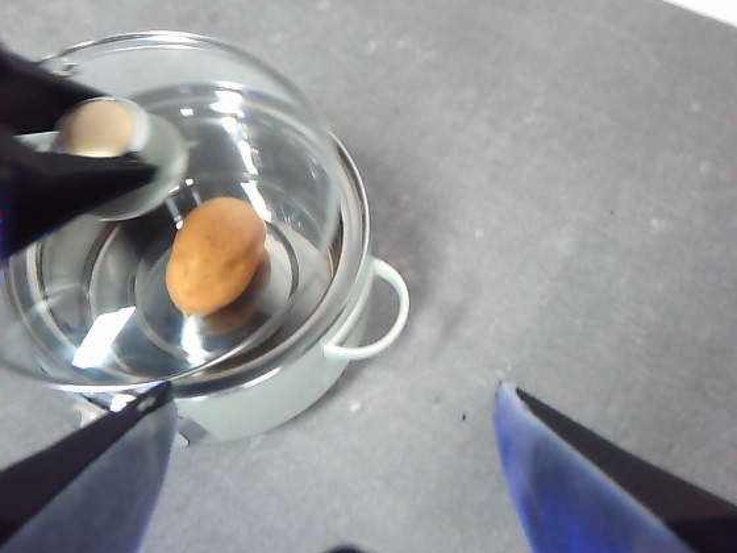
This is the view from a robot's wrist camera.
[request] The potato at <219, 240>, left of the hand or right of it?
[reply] left
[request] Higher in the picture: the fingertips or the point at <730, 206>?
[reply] the point at <730, 206>
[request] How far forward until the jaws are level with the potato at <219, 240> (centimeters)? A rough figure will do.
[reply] about 28 centimeters
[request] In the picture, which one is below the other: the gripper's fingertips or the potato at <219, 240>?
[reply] the gripper's fingertips
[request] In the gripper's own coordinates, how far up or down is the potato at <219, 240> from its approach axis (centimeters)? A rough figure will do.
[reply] down by 5 centimeters
